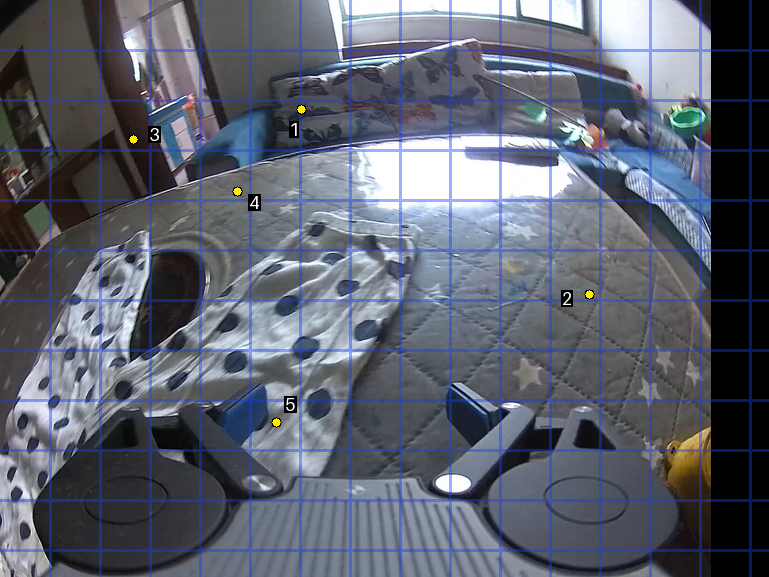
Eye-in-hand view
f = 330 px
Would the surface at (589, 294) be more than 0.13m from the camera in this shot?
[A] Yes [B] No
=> A
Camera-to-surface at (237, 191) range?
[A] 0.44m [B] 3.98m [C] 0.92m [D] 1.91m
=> A
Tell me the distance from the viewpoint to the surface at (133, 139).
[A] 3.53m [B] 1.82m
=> B
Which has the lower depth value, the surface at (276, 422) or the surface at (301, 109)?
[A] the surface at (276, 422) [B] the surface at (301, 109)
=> A
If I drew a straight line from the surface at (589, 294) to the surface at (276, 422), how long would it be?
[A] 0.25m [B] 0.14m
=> A
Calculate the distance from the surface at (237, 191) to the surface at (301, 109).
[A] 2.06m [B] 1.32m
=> B
